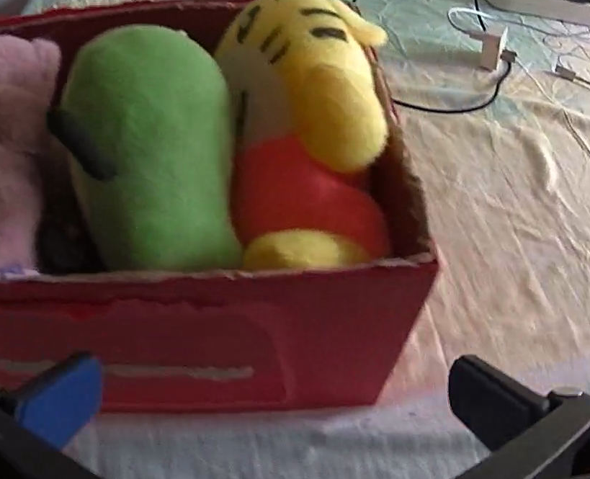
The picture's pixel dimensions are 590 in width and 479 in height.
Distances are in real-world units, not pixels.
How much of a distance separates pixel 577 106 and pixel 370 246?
1.240 ft

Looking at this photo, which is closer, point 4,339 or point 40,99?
point 4,339

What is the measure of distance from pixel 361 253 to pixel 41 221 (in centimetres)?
12.9

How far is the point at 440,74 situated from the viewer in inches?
18.79

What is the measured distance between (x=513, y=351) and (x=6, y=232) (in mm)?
278

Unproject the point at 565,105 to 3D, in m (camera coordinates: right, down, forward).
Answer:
(0.263, -0.128, 0.463)

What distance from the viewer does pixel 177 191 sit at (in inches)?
7.76

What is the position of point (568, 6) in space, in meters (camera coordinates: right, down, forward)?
(0.341, -0.285, 0.557)

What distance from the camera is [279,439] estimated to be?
26.3 centimetres

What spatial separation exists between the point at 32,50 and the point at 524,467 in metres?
0.270

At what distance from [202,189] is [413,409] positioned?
0.546 ft

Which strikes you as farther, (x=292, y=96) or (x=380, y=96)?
(x=380, y=96)

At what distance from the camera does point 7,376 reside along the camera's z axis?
0.220 meters

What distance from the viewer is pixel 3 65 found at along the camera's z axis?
0.222 m

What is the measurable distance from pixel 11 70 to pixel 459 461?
30.3cm

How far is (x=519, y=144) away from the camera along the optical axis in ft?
1.377

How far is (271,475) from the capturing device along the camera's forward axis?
252 mm

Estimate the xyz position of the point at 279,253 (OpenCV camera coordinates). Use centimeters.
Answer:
(-0.5, 0.5, 18.5)

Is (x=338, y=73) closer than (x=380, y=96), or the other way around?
(x=338, y=73)

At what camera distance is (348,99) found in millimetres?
205

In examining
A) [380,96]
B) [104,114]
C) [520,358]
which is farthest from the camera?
[520,358]

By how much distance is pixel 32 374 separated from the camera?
8.61 inches

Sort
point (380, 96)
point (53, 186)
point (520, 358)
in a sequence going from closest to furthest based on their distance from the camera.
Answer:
point (53, 186) → point (380, 96) → point (520, 358)
